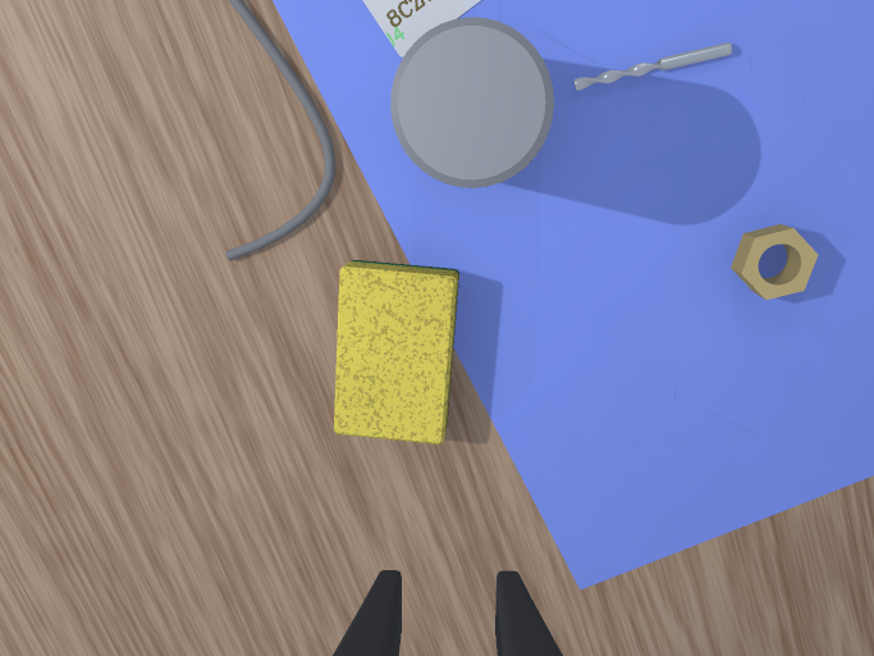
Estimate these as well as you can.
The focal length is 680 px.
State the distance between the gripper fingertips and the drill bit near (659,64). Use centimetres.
34.7 centimetres

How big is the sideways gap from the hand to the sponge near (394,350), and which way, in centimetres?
3.5 centimetres to the left

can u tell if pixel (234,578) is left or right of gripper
Left

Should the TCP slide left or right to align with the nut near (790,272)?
Right

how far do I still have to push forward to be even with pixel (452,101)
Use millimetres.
200 millimetres

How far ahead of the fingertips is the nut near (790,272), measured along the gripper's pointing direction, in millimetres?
287 millimetres

